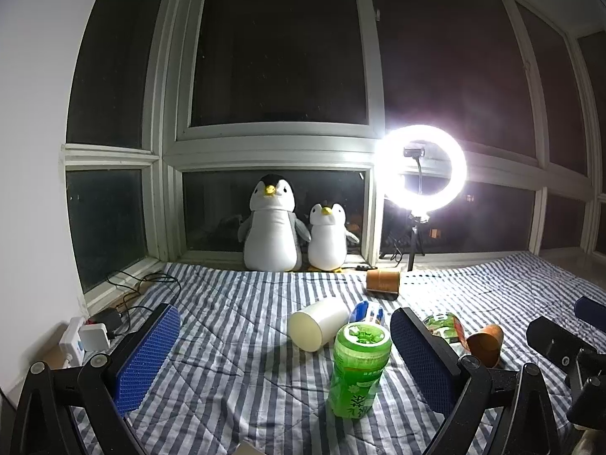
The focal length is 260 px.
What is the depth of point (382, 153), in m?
0.636
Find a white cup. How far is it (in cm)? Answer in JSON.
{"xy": [319, 321], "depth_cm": 37.8}
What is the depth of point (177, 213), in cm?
84.0
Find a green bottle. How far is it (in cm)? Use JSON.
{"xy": [359, 367], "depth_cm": 23.3}
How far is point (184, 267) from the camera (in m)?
0.705
